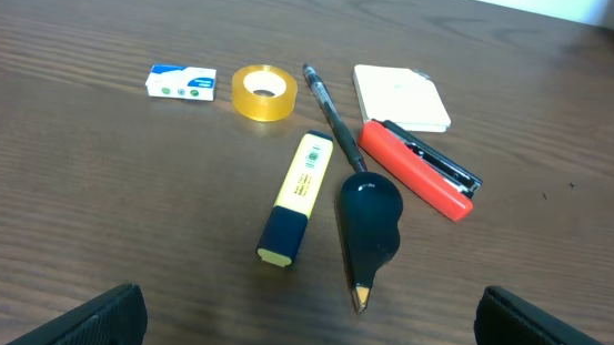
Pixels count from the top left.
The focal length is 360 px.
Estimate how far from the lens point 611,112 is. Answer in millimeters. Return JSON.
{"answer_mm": 413}

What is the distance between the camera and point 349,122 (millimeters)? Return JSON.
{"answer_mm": 323}

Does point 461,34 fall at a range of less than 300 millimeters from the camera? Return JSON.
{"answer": false}

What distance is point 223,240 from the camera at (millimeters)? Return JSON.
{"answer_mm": 229}

